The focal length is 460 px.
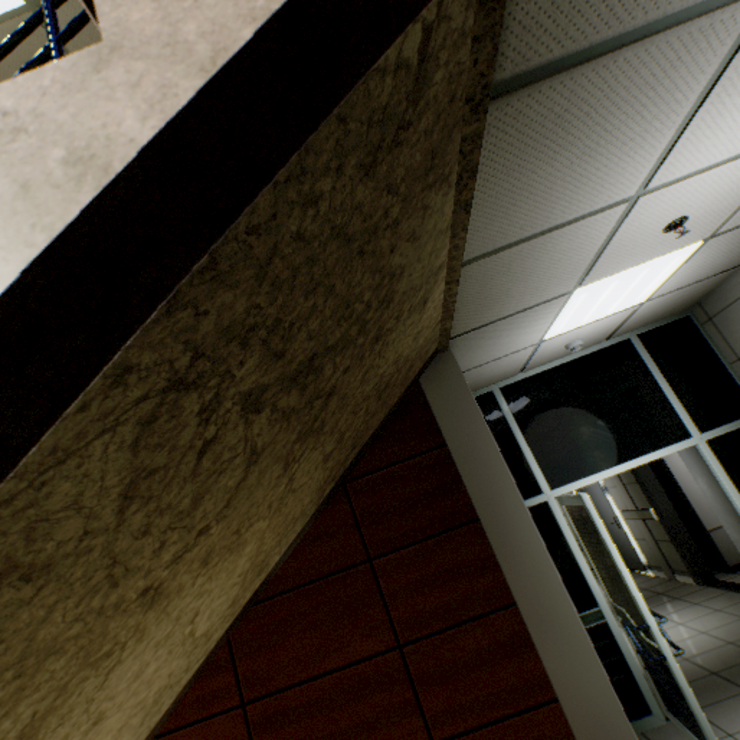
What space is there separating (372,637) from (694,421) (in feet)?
13.4

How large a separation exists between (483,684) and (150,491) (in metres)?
2.46

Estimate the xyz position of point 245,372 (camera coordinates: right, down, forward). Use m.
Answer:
(-0.32, 0.01, 1.15)

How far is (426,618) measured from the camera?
2789mm

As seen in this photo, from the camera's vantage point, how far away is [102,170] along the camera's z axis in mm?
581

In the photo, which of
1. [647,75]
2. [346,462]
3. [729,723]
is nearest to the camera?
[647,75]

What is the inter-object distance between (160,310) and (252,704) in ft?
9.47

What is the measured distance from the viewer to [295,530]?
2.71 metres

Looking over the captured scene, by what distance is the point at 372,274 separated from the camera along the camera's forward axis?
147 cm

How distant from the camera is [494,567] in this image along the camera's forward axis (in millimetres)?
2842

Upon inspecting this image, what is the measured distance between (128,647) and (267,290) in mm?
1382

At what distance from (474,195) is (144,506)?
1628mm

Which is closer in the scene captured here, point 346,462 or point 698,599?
point 346,462

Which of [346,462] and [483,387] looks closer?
[346,462]

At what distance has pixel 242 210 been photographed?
31.9 inches

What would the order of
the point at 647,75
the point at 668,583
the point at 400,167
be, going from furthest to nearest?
1. the point at 668,583
2. the point at 647,75
3. the point at 400,167

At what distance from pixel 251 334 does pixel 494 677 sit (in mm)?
2619

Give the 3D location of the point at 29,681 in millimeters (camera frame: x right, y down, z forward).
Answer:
(-856, 783, 1114)

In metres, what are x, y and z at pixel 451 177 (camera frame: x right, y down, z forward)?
(0.27, -0.65, 1.57)

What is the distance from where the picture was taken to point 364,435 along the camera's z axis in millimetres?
2800

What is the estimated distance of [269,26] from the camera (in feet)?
2.12

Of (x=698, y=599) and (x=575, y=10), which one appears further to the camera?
(x=698, y=599)

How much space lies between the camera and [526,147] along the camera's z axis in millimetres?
1743
